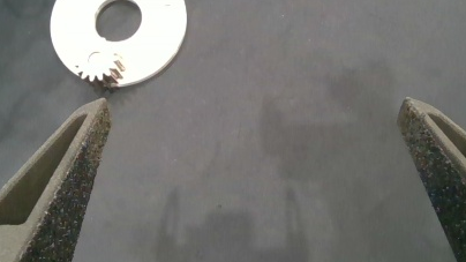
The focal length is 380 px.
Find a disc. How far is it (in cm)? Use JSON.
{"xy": [119, 23], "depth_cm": 38.2}
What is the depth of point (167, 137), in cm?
35.7
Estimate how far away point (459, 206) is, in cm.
9.1
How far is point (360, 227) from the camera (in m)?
0.333
